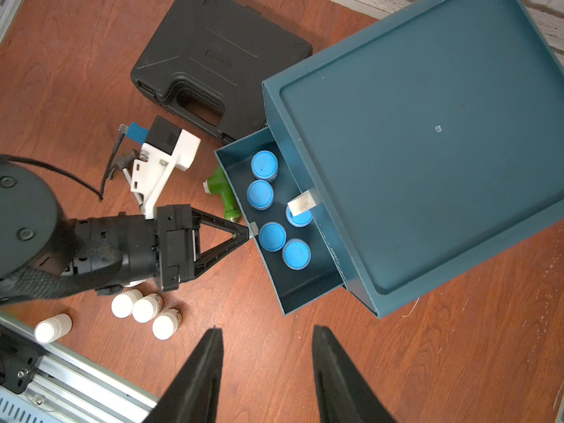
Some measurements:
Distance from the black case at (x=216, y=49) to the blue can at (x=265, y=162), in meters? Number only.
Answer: 0.194
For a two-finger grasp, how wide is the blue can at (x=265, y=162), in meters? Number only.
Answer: 0.035
